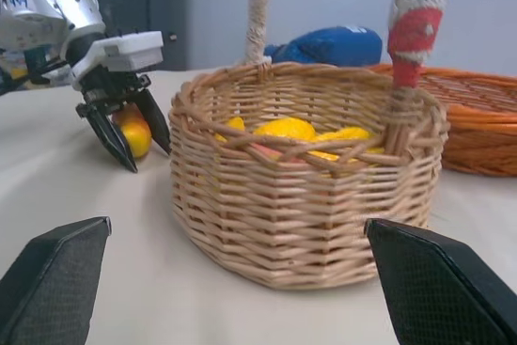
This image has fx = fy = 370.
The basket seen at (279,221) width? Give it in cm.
17.0 centimetres

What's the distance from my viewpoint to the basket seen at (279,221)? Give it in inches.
8.3 inches

